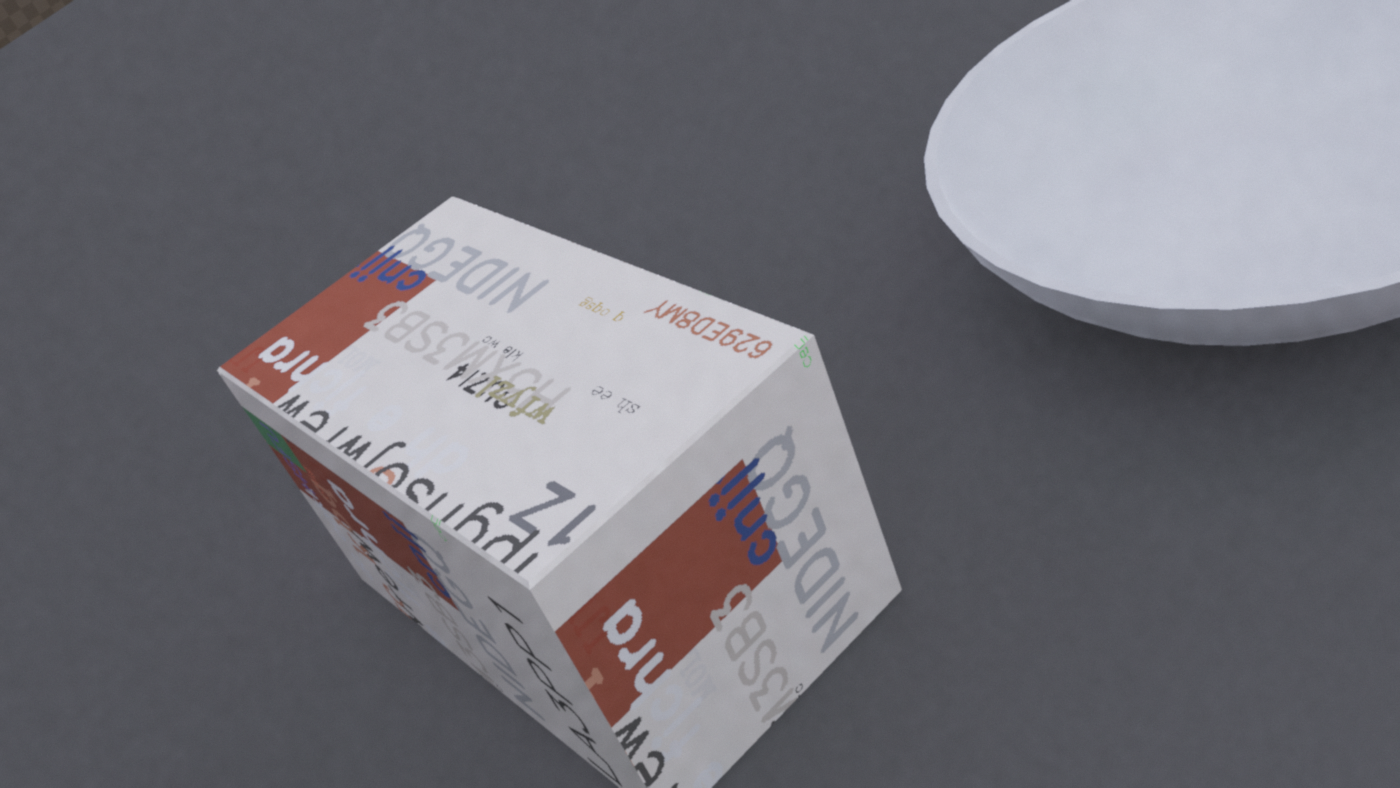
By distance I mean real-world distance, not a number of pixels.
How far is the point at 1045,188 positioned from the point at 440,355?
173 mm

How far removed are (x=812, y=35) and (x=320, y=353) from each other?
266mm

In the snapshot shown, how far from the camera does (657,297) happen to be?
0.924 ft

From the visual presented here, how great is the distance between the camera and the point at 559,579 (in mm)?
234

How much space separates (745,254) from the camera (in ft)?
1.37

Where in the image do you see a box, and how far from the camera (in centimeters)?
[580,484], 24.6 centimeters

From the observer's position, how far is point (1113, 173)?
1.248ft

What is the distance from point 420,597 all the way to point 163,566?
0.387ft

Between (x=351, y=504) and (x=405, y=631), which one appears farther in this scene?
(x=405, y=631)

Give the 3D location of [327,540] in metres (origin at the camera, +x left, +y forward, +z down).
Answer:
(0.099, 0.378, 0.039)

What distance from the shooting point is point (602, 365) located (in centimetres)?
27.0

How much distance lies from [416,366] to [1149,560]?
154 millimetres

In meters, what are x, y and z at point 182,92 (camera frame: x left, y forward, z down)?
(0.247, 0.675, -0.144)

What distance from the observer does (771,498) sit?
0.26 meters

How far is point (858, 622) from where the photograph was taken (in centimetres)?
29.4

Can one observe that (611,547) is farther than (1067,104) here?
No

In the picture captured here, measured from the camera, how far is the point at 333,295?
324 millimetres

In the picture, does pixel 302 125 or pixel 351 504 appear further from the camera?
pixel 302 125
